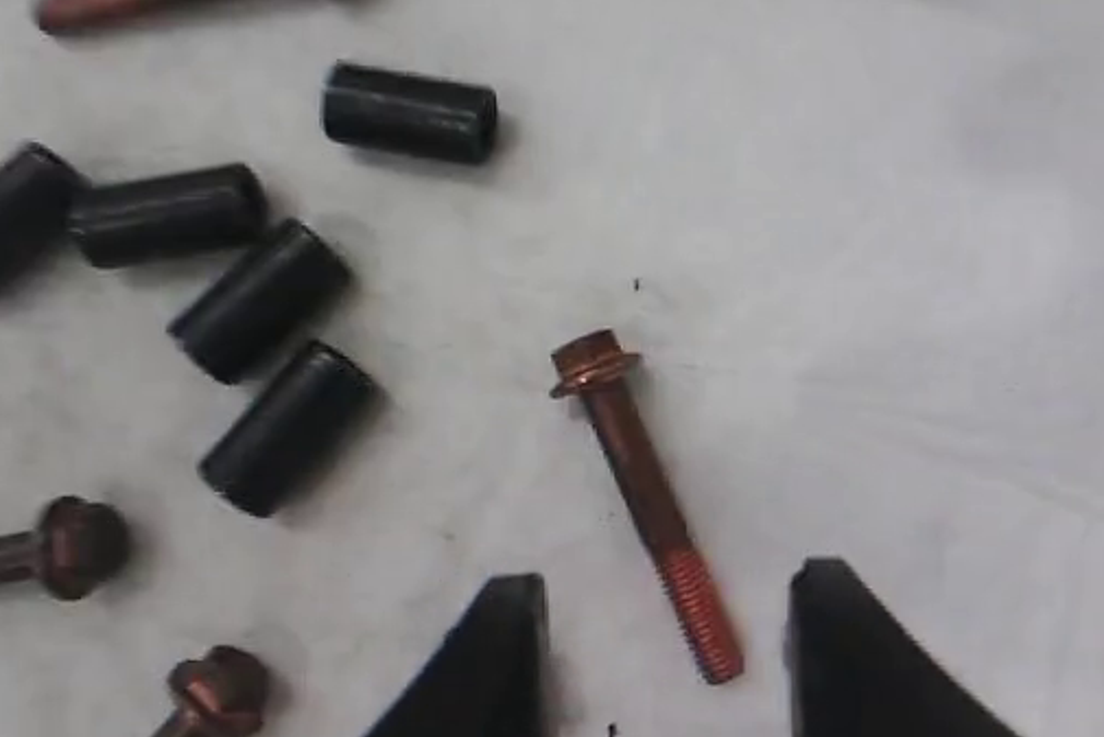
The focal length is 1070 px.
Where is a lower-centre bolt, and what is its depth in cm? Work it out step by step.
Pixel: (641, 499)
Opposite edges: (576, 339), (742, 652)
Size in pixels = √((742 − 576)² + (652 − 339)²) = 354 px
Actual size ≈ 6.4 cm
Depth = focal length × actual size ÷ size in pixels = 1070 × 6.4 ÷ 354 = 19.3 cm
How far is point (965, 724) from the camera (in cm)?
8.6
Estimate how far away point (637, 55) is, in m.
0.210
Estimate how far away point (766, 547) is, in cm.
19.9
